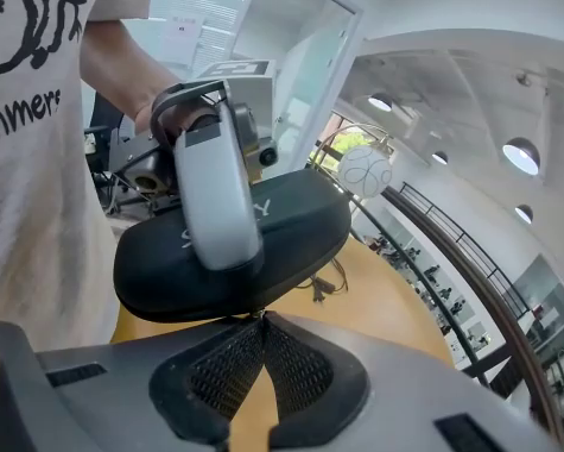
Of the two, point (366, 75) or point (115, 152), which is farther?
point (366, 75)

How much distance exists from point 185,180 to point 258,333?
3.64 inches

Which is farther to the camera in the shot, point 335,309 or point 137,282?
point 335,309

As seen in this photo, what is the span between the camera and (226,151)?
7.3 centimetres

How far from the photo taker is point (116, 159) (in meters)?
0.10

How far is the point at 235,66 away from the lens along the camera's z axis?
0.384ft

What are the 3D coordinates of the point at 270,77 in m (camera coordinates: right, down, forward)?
(-0.006, -0.100, 0.101)

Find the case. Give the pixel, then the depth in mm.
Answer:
[286, 237], 80 mm

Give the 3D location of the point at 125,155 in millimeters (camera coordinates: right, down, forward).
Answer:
(-116, -54, 101)

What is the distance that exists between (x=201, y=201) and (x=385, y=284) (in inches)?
29.17

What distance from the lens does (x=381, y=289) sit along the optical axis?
59.1 centimetres

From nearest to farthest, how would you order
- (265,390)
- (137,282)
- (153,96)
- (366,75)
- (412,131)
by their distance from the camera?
1. (137,282)
2. (153,96)
3. (265,390)
4. (366,75)
5. (412,131)

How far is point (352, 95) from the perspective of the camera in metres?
3.67

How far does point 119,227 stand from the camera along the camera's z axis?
3.560ft

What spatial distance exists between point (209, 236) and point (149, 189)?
0.346 feet

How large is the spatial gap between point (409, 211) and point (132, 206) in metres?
2.11

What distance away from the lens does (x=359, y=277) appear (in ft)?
1.94

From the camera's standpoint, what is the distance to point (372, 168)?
38.2 cm
